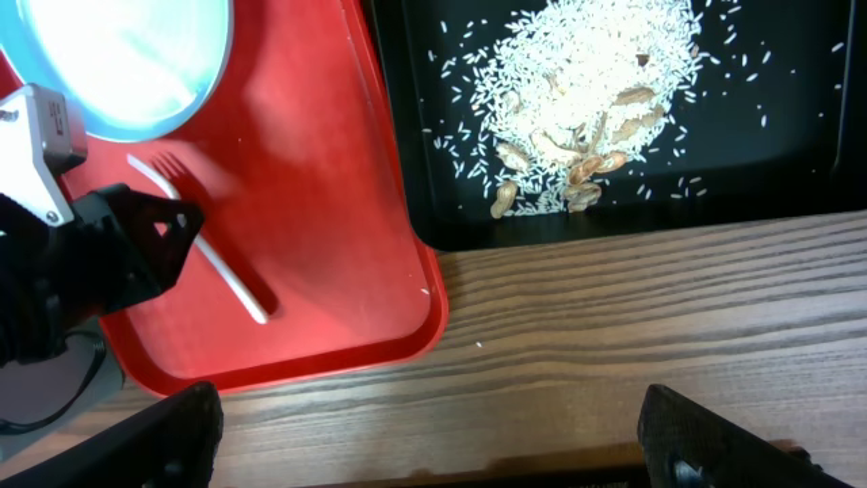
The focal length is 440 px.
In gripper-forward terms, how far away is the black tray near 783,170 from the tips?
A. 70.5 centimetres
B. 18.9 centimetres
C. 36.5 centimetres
B. 18.9 centimetres
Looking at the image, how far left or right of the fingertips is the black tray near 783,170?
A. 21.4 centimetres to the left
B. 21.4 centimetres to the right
B. 21.4 centimetres to the right
